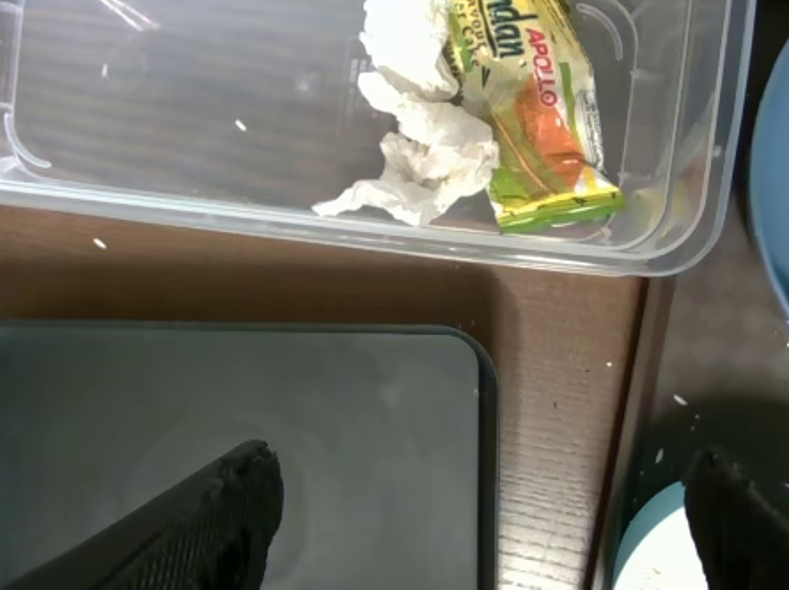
Question: Which side, left or right, should the arm veer to avoid clipping the snack wrapper? Answer in JSON.
Answer: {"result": "left"}

Question: If the frame stays fixed, which way must the picture move to put the snack wrapper in the centre, right or left? Answer in JSON.
Answer: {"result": "left"}

